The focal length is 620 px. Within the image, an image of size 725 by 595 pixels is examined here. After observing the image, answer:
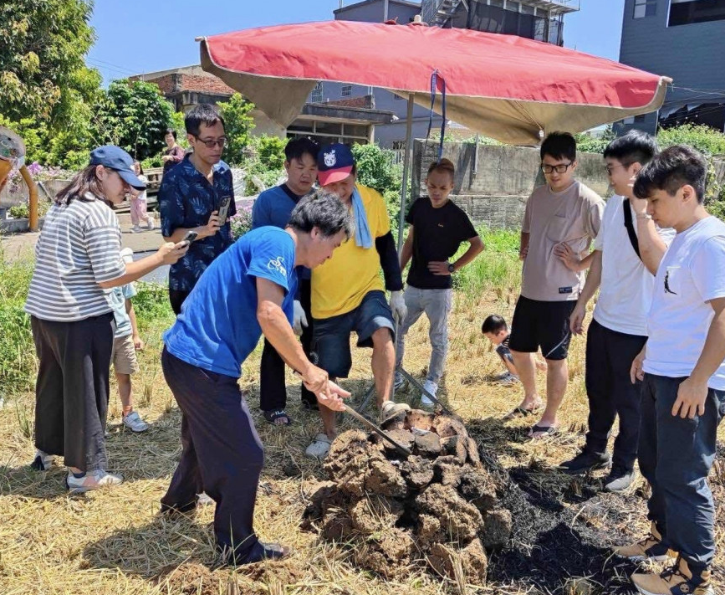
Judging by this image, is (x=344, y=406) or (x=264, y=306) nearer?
(x=264, y=306)

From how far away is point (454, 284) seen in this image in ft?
27.1

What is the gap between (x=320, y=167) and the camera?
12.1 ft

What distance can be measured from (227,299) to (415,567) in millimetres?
1466

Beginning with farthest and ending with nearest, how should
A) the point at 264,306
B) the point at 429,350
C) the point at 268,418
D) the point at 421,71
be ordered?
the point at 429,350, the point at 268,418, the point at 421,71, the point at 264,306

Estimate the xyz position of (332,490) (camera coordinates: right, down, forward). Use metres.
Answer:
(-0.15, 0.96, 3.05)

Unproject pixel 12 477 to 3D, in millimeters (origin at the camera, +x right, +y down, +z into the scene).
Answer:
(-1965, 1008, 3433)

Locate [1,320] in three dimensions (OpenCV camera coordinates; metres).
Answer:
(-2.83, 0.18, 4.80)

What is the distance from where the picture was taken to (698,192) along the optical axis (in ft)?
7.85

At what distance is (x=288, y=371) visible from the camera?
5.45 m

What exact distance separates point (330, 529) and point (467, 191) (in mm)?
8712

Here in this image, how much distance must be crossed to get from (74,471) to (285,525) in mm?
1200

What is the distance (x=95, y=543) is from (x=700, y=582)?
2.64 meters

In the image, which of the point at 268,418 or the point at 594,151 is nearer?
the point at 268,418

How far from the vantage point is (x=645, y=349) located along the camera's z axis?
8.99 ft

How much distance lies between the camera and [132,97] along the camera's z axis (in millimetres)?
17513

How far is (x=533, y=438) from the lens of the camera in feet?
13.7

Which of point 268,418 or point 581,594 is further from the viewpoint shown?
point 268,418

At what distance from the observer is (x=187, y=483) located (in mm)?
3042

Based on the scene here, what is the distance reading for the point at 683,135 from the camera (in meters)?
20.4

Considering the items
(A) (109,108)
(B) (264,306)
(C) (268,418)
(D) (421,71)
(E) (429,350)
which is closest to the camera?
(B) (264,306)

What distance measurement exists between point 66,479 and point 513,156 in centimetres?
975

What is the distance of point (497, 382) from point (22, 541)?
12.1 feet
